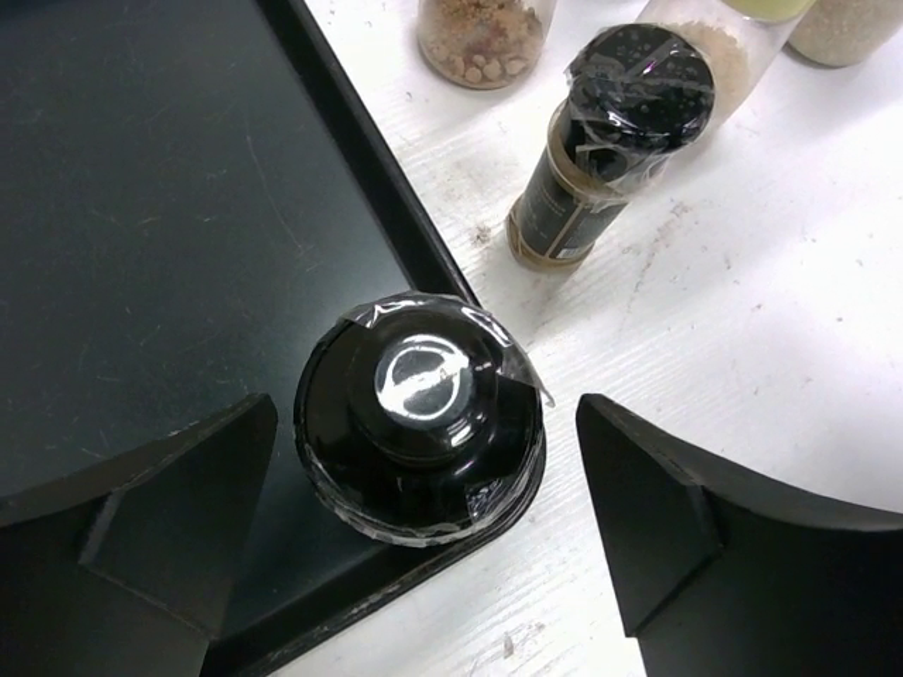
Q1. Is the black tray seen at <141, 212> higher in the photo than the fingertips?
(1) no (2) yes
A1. (2) yes

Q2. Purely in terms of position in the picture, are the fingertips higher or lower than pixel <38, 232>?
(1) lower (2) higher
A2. (1) lower

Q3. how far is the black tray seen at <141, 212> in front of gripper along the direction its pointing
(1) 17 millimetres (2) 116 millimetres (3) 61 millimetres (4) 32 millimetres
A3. (2) 116 millimetres

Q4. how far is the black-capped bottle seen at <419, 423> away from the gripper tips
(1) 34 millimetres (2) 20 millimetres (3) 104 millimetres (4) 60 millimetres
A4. (1) 34 millimetres

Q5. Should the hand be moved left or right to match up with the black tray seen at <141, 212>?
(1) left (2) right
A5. (1) left

